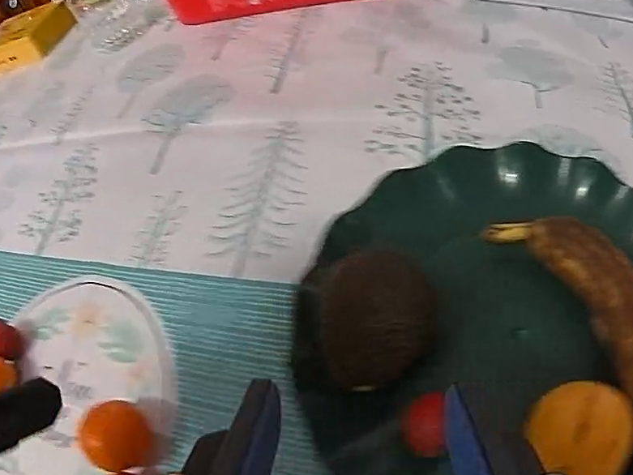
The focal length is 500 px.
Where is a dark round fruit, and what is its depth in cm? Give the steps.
Position in the image: (373, 322)
Endpoints: (378, 249), (378, 389)
Size in pixels = 389 - 249 = 140 px
Physical size ~ 6.9 cm
Distance = focal length * physical size / size in pixels = 500 * 6.9 / 140 = 24.6 cm
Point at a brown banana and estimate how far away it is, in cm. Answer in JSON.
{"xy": [612, 314], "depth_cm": 22.7}
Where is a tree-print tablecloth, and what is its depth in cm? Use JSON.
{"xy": [239, 127], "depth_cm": 39.6}
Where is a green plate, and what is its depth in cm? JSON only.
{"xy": [523, 184], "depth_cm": 29.6}
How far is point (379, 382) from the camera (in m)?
0.235
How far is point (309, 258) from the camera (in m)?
0.317
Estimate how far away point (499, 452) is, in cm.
8.9
